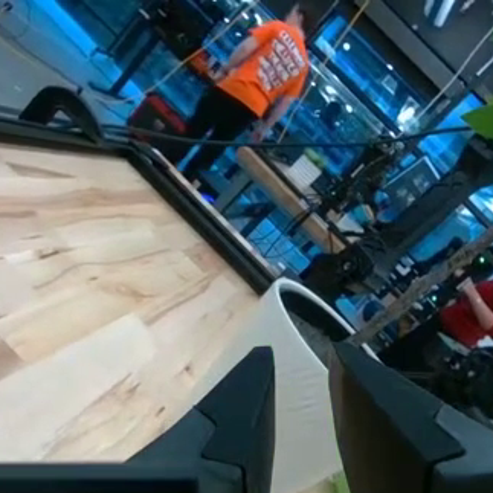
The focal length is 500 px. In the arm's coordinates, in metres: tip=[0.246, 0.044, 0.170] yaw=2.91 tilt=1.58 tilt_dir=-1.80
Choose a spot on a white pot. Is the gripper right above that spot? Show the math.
White pot: pixel (306, 449)
Going straight down, the gripper lands: below the image
Offset right in the image ≈ 0.112 m
Offset up in the image ≈ 0.149 m
Image right, in the arm's axes = (cos(yaw), sin(yaw)) = (cos(2.91), sin(2.91)) = (-0.973, 0.230)
Image up, in the arm's axes = (-sin(yaw), cos(yaw)) = (-0.230, -0.973)
Move = offset right · image right + offset up · image up = 0.112 · (-0.973, 0.230) + 0.149 · (-0.230, -0.973) = (-0.143, -0.119) m
Target = tip + move = (0.246, 0.044) + (-0.143, -0.119) = (0.103, -0.075) m
Distance to move = √((-0.143)² + (-0.119)²) = 0.186 m
Lined up (within 0.02 m)? 0.186 ≥ 0.02, so no
